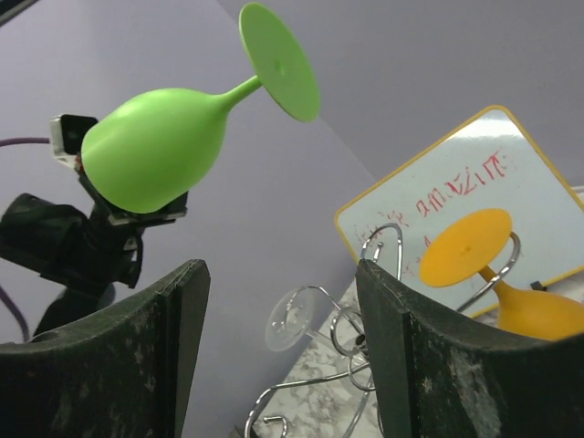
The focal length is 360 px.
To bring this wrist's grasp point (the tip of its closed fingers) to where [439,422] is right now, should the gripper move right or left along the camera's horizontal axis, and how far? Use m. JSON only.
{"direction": "right", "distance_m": 0.033}

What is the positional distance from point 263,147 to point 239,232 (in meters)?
0.219

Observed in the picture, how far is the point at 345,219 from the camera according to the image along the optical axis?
27.39 inches

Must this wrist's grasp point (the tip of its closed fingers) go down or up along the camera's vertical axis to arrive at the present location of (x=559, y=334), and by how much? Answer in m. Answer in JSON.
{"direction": "down", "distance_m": 0.057}

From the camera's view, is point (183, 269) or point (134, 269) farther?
point (134, 269)

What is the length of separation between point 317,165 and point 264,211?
0.197 m

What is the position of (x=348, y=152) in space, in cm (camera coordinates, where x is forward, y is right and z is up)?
(100.5, 15.0, 19.3)

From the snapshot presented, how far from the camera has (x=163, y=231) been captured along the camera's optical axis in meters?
0.778

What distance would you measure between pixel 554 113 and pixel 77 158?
68.5cm

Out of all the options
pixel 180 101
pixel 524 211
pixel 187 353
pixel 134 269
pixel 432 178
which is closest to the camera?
pixel 187 353

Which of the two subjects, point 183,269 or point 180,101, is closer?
point 183,269

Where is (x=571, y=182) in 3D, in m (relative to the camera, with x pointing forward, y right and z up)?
(0.656, 0.514, 0.072)

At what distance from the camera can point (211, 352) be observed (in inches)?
32.13

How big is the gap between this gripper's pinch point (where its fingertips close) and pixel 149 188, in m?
0.162

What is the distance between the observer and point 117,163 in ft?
0.836

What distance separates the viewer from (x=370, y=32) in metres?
0.663

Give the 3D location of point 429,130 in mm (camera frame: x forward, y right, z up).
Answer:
(772, 291, 197)

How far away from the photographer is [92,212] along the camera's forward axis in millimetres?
358

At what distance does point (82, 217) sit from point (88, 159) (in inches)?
5.86

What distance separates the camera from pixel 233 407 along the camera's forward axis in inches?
32.89

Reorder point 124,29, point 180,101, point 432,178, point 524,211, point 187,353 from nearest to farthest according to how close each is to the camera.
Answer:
point 187,353 < point 180,101 < point 524,211 < point 432,178 < point 124,29

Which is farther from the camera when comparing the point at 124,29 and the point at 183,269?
the point at 124,29

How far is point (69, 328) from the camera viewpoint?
0.264 ft

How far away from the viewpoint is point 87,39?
0.719m

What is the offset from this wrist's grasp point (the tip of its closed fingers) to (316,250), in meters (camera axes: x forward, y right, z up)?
(0.800, 0.062, -0.057)

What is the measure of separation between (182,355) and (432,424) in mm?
76

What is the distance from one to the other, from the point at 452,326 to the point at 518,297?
224 mm
